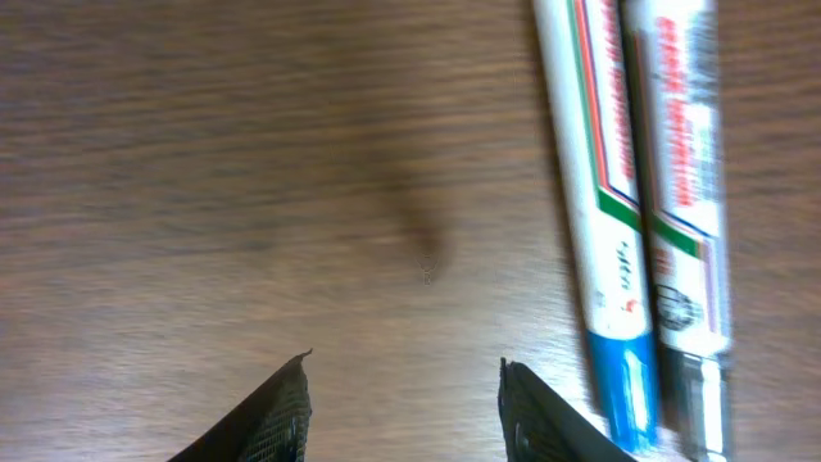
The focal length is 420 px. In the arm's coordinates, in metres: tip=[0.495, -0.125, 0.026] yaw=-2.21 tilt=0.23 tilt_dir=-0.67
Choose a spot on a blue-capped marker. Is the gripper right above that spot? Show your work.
Blue-capped marker: pixel (580, 36)
Spot straight below the gripper: (405, 320)
Offset right in the picture ≈ 0.043 m
Offset up in the picture ≈ 0.080 m
Picture right, in the arm's axes = (cos(yaw), sin(yaw)) = (cos(-2.21), sin(-2.21)) = (-0.597, -0.803)
Picture up, in the arm's axes = (-sin(yaw), cos(yaw)) = (0.803, -0.597)
Move = offset right × picture right + offset up × picture up = 0.043 × (-0.597, -0.803) + 0.080 × (0.803, -0.597) = (0.039, -0.082) m
New position = tip + move = (0.495, -0.125) + (0.039, -0.082) = (0.534, -0.207) m
Length of the move = √(0.039² + (-0.082)²) = 0.091 m
Lined up (within 0.02 m)? 0.091 ≥ 0.02, so no
